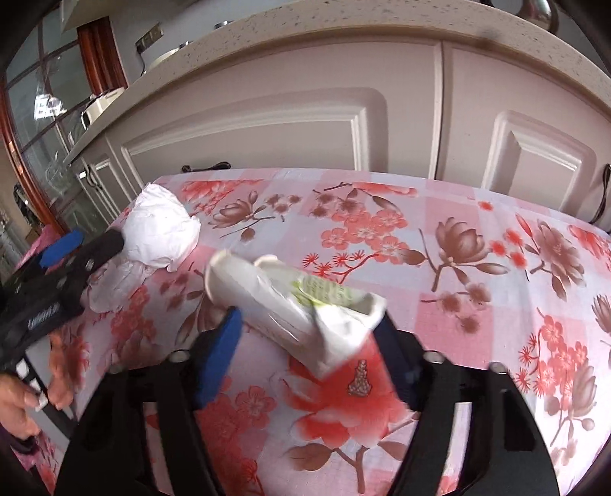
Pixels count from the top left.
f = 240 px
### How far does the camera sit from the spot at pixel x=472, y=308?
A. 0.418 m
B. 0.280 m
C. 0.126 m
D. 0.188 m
C.

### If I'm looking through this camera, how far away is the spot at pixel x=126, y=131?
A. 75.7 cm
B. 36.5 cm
B.

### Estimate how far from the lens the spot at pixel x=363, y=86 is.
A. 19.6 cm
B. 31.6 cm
A.

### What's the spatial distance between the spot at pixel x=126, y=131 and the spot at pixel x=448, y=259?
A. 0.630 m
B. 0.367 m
A.

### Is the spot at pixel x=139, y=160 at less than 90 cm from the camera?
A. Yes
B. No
A.

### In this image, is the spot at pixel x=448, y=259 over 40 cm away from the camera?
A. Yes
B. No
B.

